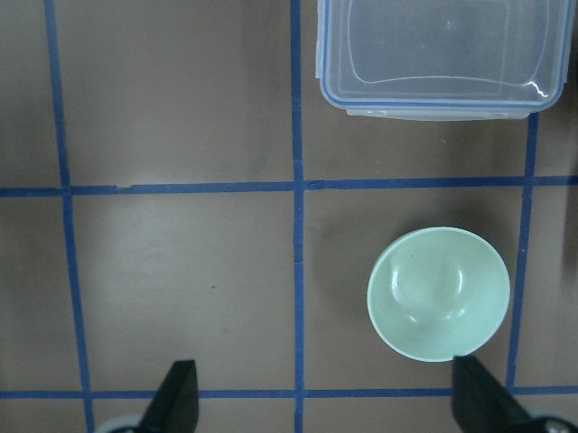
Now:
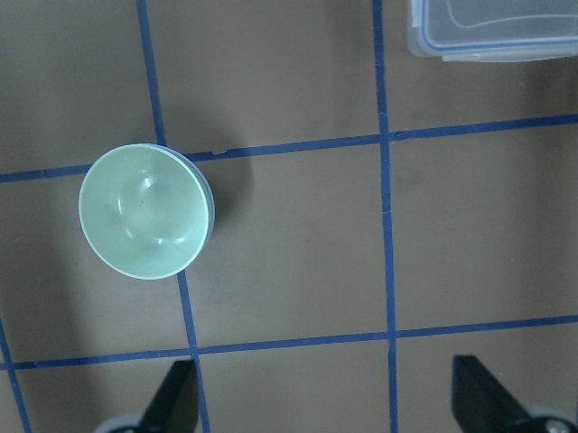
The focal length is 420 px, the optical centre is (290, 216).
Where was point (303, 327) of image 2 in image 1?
[206, 379]
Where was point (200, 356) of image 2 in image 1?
[94, 401]
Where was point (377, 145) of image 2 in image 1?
[291, 193]
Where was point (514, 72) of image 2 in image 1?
[435, 129]
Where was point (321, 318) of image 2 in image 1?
[224, 371]
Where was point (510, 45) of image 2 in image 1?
[417, 104]
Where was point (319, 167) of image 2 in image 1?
[229, 210]
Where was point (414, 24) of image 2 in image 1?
[316, 75]
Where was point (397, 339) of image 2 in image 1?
[305, 399]
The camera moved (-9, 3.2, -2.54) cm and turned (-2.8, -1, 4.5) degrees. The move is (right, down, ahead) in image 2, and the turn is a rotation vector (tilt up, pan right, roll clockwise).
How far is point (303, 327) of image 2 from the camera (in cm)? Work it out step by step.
Same point in image 1: (206, 379)
Lens distortion: small
Corrected for the turn = (206, 379) rotated by (2.8, 1, -4.5) degrees = (227, 361)
Parallax in x = 227 - 303 = -76 px
Pixels from centre = 227 - 290 = -63 px
Depth = (focal length * move right - pixels from centre * move ahead) / parallax = (420 * (-9) - (-63) * (-2.54)) / (-76) = (-3780 - 160.02) / (-76) = -3940.02 / (-76) = 51.8 cm
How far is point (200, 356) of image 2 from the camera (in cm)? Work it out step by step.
Same point in image 1: (94, 401)
Lens distortion: small
Corrected for the turn = (94, 401) rotated by (2.8, 1, -4.5) degrees = (121, 390)
Parallax in x = 121 - 200 = -79 px
Pixels from centre = 121 - 290 = -169 px
Depth = (focal length * move right - pixels from centre * move ahead) / parallax = (420 * (-9) - (-169) * (-2.54)) / (-79) = (-3780 - 429.26) / (-79) = -4209.26 / (-79) = 53.3 cm
